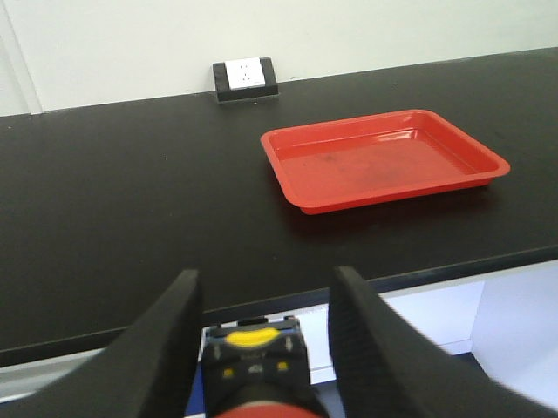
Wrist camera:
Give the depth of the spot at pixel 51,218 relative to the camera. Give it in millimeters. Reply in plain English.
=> In camera coordinates, the spot at pixel 51,218 has a depth of 649 millimeters.
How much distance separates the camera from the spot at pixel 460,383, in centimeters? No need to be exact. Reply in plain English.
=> The spot at pixel 460,383 has a depth from the camera of 7 centimeters.
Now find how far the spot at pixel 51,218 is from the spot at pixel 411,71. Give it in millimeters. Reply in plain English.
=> As the crow flies, the spot at pixel 411,71 to the spot at pixel 51,218 is 898 millimeters.
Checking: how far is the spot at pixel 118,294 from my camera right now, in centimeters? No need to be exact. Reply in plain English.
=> The spot at pixel 118,294 sits 50 centimeters from the camera.
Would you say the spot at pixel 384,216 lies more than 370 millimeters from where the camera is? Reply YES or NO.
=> YES.
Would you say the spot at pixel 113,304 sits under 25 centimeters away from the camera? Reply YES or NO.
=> NO.
